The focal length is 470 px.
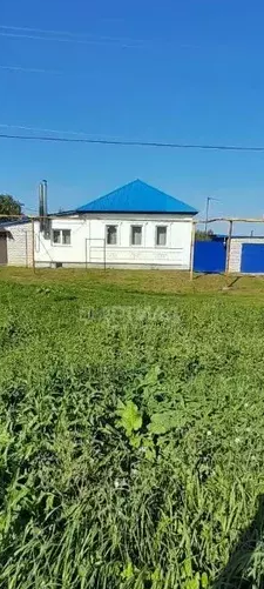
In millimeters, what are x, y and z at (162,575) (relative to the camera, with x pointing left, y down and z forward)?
(-121, 1118, 1806)

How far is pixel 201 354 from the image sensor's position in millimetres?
5189

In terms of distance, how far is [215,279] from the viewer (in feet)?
66.4

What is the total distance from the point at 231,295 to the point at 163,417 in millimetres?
12037

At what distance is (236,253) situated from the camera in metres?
25.9

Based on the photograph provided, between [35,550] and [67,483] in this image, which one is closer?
[35,550]

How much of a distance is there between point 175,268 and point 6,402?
22.3 meters

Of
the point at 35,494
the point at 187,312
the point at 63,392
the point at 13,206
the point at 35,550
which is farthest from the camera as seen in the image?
the point at 13,206

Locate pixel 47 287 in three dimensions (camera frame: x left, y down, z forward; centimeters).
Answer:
(255, -20, 1404)

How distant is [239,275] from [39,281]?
10.4m

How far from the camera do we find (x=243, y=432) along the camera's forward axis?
2.91 metres

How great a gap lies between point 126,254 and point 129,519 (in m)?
23.4

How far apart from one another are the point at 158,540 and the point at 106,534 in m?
0.24

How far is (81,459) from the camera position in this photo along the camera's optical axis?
2503 mm

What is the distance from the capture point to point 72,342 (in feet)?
18.9

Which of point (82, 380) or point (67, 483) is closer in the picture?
point (67, 483)

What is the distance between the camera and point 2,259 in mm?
27342

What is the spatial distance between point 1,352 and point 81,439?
2.77 meters

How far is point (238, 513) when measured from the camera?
224 centimetres

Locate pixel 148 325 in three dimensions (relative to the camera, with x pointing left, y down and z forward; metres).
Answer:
(-0.26, 0.49, 7.37)

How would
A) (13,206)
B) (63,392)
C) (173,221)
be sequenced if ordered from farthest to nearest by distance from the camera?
(13,206) → (173,221) → (63,392)

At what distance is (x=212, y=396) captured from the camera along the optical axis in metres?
3.44

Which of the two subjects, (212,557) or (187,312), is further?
(187,312)
